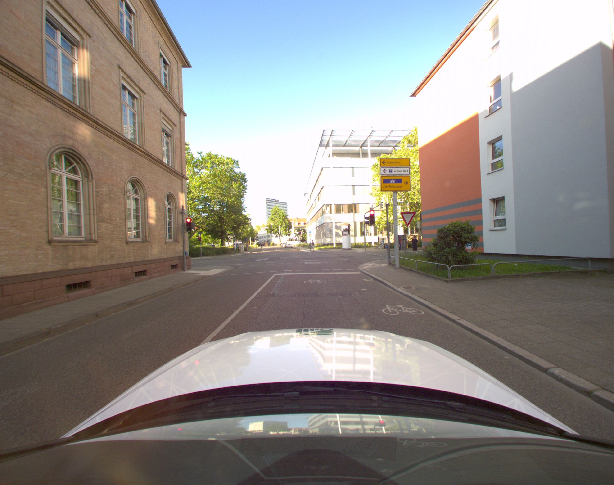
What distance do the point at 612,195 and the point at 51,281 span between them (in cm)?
1682

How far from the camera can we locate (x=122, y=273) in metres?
8.94

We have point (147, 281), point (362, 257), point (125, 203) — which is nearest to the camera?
point (125, 203)

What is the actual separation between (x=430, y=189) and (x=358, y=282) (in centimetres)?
1104

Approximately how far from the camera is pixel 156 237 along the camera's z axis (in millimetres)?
11595

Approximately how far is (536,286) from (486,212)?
21.7ft

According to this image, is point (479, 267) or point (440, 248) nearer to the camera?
point (479, 267)

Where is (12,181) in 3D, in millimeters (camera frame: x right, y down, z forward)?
(-7222, -1431, 5558)

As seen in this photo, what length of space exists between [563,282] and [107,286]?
14296mm

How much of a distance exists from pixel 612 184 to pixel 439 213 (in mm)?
8024

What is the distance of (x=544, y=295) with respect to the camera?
5262 mm

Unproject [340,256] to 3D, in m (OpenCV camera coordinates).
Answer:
(2.75, 1.45, 21.43)

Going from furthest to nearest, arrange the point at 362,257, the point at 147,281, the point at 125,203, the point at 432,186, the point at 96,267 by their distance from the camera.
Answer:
the point at 362,257, the point at 432,186, the point at 147,281, the point at 125,203, the point at 96,267

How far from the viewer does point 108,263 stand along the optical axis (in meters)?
8.39

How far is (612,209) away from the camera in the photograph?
7225 millimetres

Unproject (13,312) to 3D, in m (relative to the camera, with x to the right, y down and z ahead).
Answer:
(-6.95, 1.65, 5.36)

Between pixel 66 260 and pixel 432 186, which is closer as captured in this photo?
pixel 66 260

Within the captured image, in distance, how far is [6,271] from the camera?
5.37 metres

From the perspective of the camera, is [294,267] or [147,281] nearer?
[147,281]

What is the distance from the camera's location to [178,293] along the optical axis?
8.07m

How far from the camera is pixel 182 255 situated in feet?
46.2

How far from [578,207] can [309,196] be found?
7219cm

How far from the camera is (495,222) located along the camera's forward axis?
449 inches
